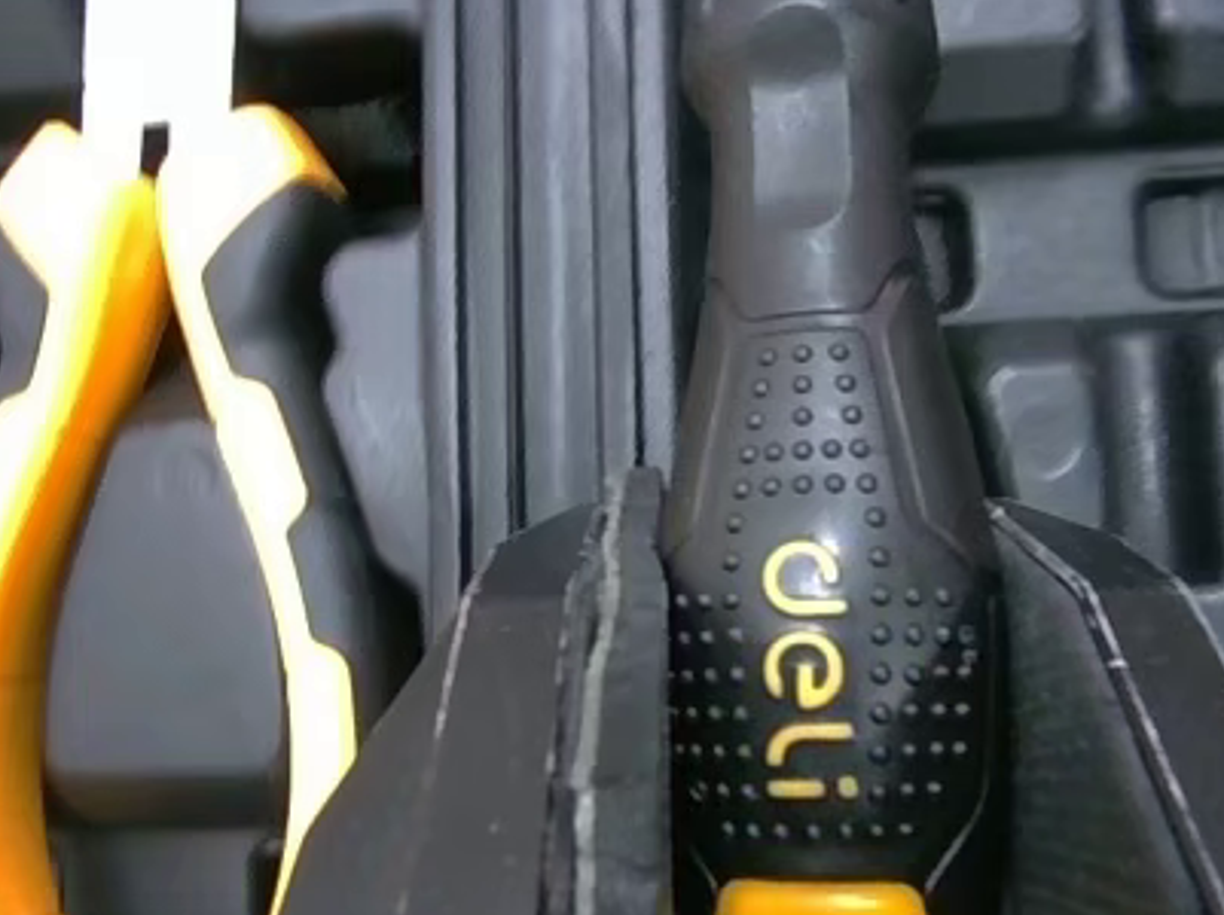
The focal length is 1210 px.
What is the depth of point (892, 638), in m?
0.077
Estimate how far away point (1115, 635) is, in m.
0.068
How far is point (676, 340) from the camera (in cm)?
11.4
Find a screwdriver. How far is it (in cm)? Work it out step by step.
Location: (834, 593)
Opposite edges: (681, 432), (968, 424)
Apparent span = sqrt((968 - 681)^2 + (432 - 424)^2) = 287 px
Real span ≈ 2.0 cm
Distance = focal length * real span / apparent span = 1210 * 2.0 / 287 = 8.4 cm
